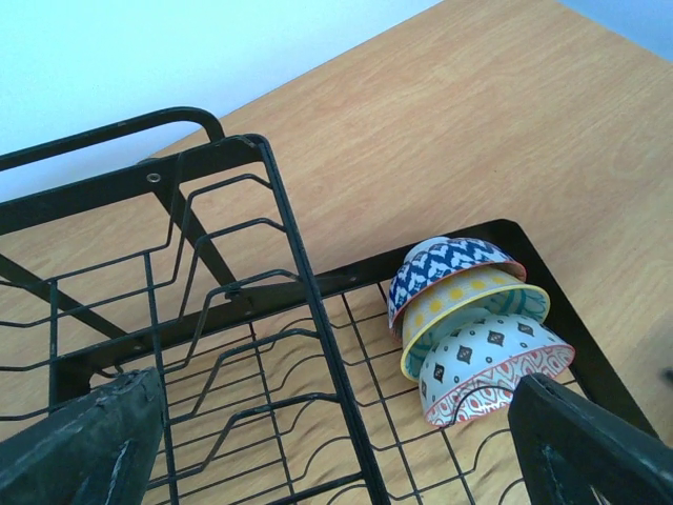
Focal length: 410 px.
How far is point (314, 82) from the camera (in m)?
0.565
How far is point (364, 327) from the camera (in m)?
0.390
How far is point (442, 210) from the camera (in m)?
0.455
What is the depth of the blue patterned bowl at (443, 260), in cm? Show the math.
True size: about 9.3 cm
Edges: (388, 302), (503, 251)
Size in pixels = sqrt((503 - 388)^2 + (302 - 251)^2) = 126 px
Depth = focal length * true size / size in pixels = 410 * 9.3 / 126 = 30.3 cm
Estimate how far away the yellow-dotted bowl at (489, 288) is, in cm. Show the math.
True size: about 9.4 cm
Edges: (403, 343), (526, 284)
Size in pixels = sqrt((526 - 403)^2 + (343 - 284)^2) = 136 px
Depth = focal length * true size / size in pixels = 410 * 9.4 / 136 = 28.3 cm
